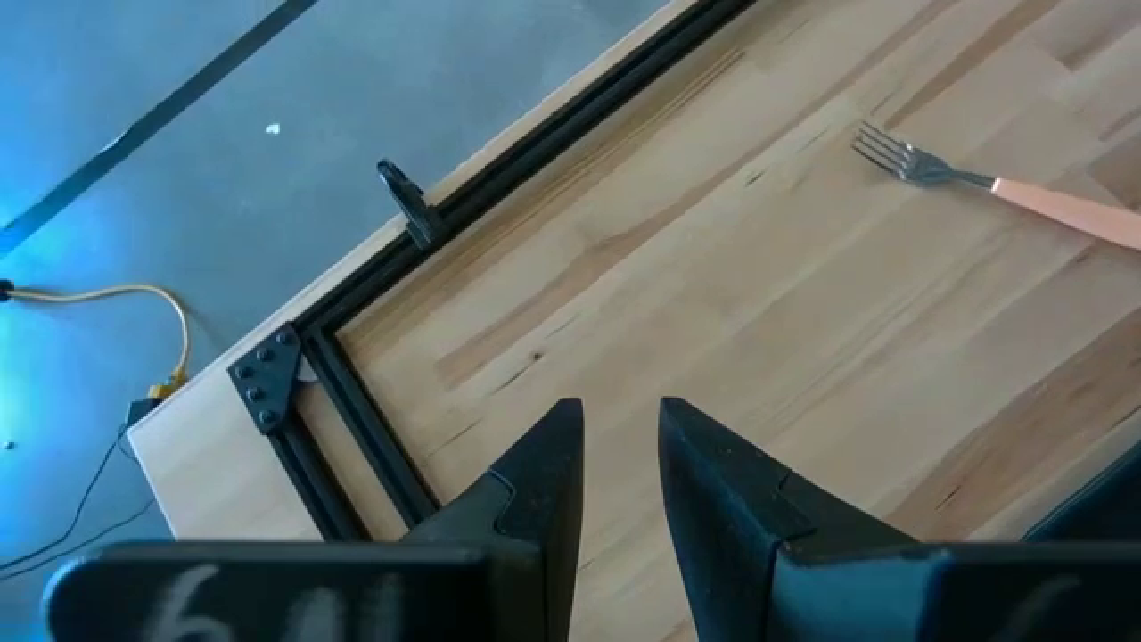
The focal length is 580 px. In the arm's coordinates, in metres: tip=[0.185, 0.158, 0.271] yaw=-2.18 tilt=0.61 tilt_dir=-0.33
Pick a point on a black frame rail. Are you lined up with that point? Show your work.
Black frame rail: pixel (262, 373)
Spot straight below the gripper: (673, 456)
Gap right in the picture: about -0.294 m
Gap up in the picture: about 0.060 m
Picture right, in the arm's axes = (cos(yaw), sin(yaw)) = (cos(-2.18), sin(-2.18)) = (-0.572, -0.820)
Picture up, in the arm's axes = (-sin(yaw), cos(yaw)) = (0.820, -0.572)
Move = gap right * picture right + gap up * picture up = -0.294 * (-0.572, -0.820) + 0.060 * (0.820, -0.572) = (0.217, 0.207) m
New position = tip + move = (0.185, 0.158) + (0.217, 0.207) = (0.402, 0.365) m
Distance to move = sqrt(0.217^2 + 0.207^2) = 0.300 m
Lined up (within 0.02 m)? 0.300 >= 0.02, so no
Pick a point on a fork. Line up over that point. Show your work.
Fork: pixel (1111, 223)
Spot straight below the gripper: (673, 456)
Gap right in the picture: about 0.274 m
Gap up in the picture: about 0.139 m
Picture right, in the arm's axes = (cos(yaw), sin(yaw)) = (cos(-2.18), sin(-2.18)) = (-0.572, -0.820)
Picture up, in the arm's axes = (-sin(yaw), cos(yaw)) = (0.820, -0.572)
Move = gap right * picture right + gap up * picture up = 0.274 * (-0.572, -0.820) + 0.139 * (0.820, -0.572) = (-0.043, -0.304) m
New position = tip + move = (0.185, 0.158) + (-0.043, -0.304) = (0.142, -0.146) m
Distance to move = sqrt((-0.043)^2 + (-0.304)^2) = 0.307 m
Already lined up (within 0.02 m)? 0.307 >= 0.02, so no
